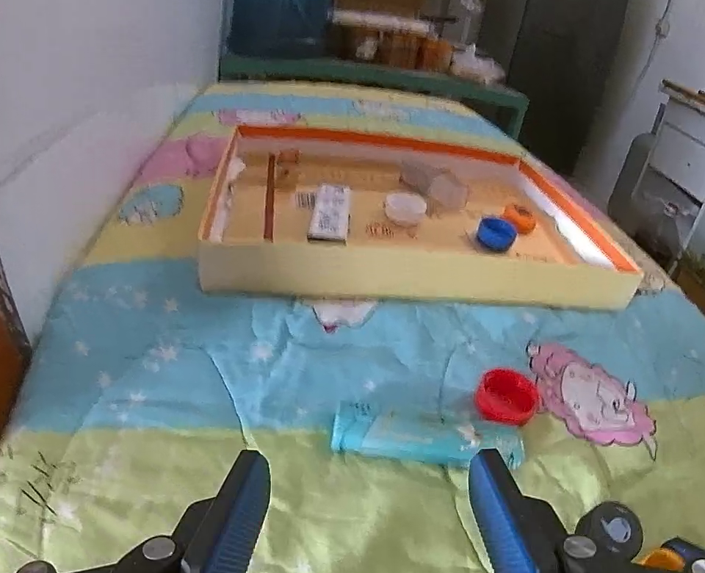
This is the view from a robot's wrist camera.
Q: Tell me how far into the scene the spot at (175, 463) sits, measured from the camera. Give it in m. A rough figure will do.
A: 0.16 m.
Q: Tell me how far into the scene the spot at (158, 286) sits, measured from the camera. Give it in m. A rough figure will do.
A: 0.24 m.
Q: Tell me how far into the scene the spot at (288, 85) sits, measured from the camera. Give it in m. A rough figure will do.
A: 0.76 m.
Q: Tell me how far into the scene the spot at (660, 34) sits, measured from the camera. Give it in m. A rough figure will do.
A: 1.64 m.
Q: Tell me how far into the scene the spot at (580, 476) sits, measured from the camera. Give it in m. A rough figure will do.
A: 0.17 m.
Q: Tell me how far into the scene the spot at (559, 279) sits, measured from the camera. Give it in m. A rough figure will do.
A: 0.27 m.
